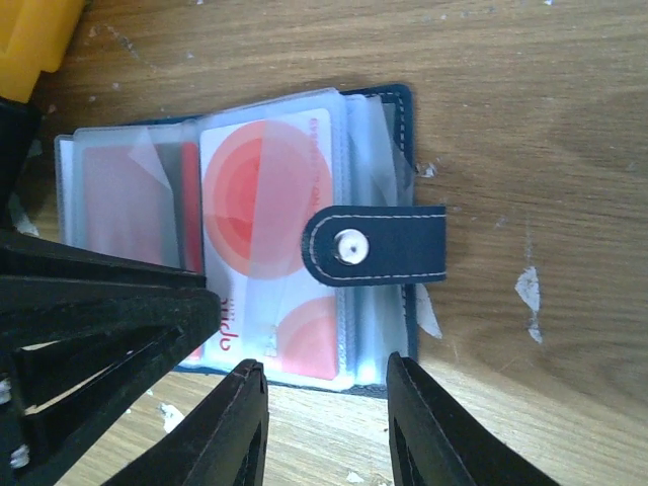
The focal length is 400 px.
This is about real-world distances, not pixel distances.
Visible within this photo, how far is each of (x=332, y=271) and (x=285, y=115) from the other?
56mm

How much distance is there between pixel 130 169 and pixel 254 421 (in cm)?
11.1

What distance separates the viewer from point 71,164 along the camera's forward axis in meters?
0.157

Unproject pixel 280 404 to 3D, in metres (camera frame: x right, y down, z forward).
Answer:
(-0.017, 0.062, 0.153)

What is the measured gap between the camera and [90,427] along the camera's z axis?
0.112m

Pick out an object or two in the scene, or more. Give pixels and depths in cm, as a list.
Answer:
- open navy-blue folding card holder [405,246]: 11.0 cm

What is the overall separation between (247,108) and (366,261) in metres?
0.071

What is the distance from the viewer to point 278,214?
0.428 ft

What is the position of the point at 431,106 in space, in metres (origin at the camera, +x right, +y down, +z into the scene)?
(0.034, -0.044, 0.126)

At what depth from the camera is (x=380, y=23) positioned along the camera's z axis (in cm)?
13.1

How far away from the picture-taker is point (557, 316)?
0.116 m

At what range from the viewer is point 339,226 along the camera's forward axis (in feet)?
0.339

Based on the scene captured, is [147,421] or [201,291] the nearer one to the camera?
[201,291]

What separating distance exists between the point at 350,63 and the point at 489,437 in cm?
12.0

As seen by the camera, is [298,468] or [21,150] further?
[21,150]

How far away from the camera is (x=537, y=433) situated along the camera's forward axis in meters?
0.120

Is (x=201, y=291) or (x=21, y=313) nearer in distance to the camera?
(x=21, y=313)

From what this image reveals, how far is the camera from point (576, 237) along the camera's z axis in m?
0.113
